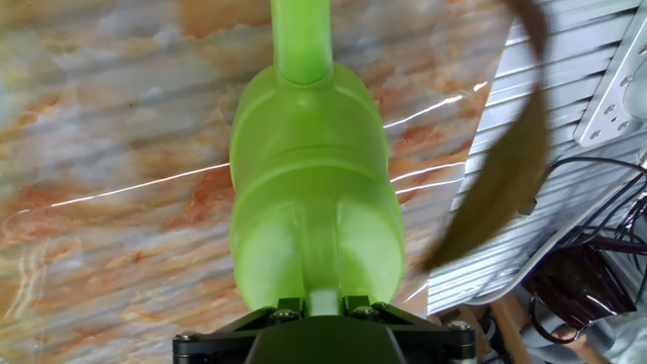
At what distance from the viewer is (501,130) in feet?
1.839

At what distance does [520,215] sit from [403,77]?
0.436 m

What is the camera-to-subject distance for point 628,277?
0.864 metres

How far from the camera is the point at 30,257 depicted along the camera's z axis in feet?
1.449

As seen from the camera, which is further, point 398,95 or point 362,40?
point 398,95

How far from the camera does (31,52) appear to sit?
0.303 metres

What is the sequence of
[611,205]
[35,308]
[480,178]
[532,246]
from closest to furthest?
[35,308], [480,178], [611,205], [532,246]

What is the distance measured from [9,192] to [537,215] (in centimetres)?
75.6

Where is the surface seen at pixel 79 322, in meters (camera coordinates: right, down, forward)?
(-0.297, 0.160, 0.549)

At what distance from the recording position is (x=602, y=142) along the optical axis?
0.665 meters

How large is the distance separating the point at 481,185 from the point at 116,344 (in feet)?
1.789

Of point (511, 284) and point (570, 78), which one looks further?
point (511, 284)

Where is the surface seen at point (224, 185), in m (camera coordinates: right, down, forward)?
(-0.103, -0.003, 0.461)

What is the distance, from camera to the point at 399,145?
1.675 ft

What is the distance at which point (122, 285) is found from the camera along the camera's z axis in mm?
526

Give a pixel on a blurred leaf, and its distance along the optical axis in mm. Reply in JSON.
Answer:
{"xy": [505, 172], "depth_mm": 643}

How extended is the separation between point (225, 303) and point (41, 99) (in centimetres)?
38.8

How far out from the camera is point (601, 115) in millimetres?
595
